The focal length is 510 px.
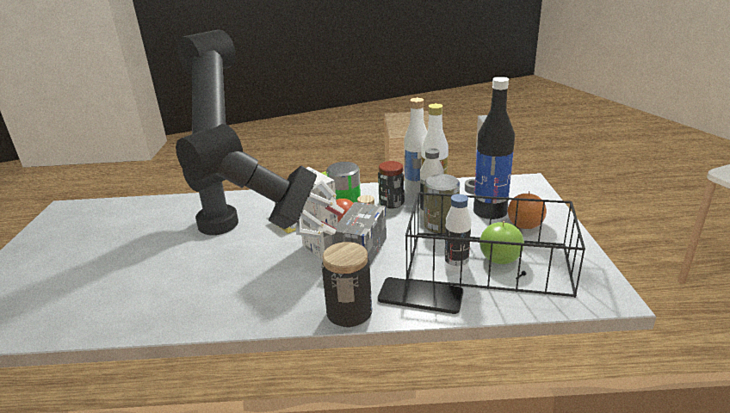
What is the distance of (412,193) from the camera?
1.24 m

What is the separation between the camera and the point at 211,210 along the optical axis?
111.0cm

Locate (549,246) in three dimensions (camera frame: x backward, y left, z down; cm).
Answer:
(-84.5, -30.6, 6.6)

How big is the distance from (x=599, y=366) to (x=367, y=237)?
1.08m

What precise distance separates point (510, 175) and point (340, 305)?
501mm

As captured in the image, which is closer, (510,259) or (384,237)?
(510,259)

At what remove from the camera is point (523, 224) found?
105.8 cm

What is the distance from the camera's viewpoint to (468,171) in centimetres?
291.3

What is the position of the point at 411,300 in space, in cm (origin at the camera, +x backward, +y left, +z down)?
(-88.2, -8.0, 16.3)

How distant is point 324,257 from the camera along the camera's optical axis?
2.641 ft

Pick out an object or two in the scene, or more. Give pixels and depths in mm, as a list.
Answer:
- box [363,227]: 969 mm
- bottle [457,230]: 917 mm
- jar [347,284]: 793 mm

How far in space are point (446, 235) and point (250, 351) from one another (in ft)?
1.31

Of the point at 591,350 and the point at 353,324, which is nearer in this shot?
the point at 353,324

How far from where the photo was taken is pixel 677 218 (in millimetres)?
2363

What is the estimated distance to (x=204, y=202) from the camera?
110.4cm

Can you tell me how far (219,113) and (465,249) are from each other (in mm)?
492

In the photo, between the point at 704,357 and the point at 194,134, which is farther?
the point at 704,357

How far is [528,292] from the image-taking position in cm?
89.6
